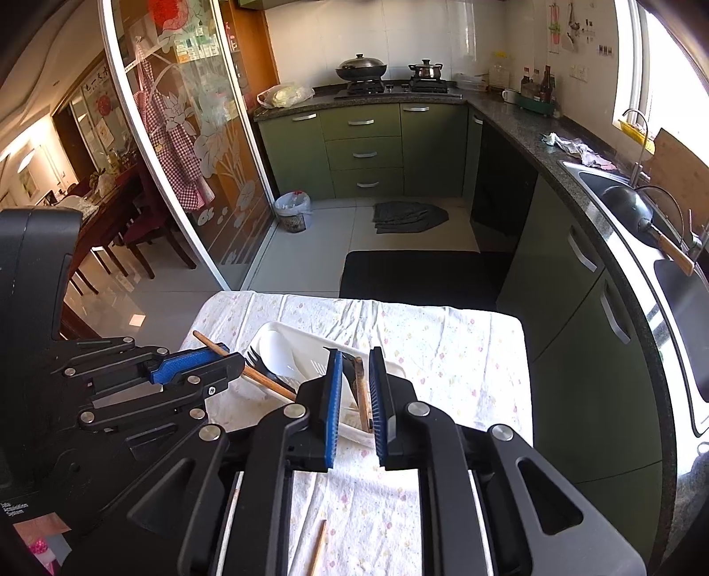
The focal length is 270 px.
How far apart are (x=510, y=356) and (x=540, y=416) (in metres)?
0.510

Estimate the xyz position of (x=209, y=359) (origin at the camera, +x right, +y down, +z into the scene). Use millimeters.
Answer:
(-92, 43, 156)

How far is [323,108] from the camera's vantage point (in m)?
1.324

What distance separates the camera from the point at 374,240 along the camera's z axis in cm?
166.4

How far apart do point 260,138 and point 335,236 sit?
2.778ft

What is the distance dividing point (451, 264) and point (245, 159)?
1.346 m

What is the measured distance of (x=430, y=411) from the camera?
0.242ft

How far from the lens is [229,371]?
15.2 cm

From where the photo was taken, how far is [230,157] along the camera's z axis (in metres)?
1.261

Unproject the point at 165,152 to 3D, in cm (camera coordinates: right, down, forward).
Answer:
(-74.4, -55.8, 79.3)

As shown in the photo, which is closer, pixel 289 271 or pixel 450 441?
pixel 450 441

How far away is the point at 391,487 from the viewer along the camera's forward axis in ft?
0.875

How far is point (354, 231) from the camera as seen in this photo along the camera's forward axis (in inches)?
68.88

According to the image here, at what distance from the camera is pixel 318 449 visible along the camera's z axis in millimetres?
66

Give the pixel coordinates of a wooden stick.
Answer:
(364, 395)

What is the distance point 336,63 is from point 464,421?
2181 mm

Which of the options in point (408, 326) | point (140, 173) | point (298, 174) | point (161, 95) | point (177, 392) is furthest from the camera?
point (298, 174)

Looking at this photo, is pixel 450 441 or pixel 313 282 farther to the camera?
pixel 313 282
